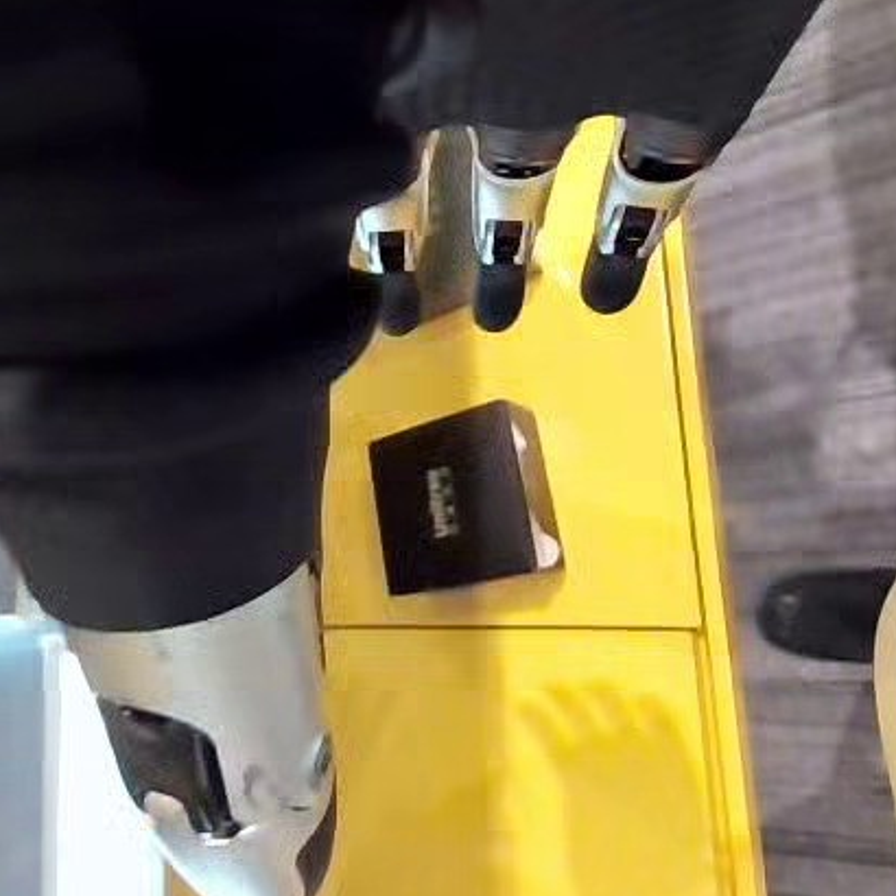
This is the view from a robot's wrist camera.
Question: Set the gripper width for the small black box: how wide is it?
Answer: 4.4 inches

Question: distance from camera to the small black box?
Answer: 16.4 inches

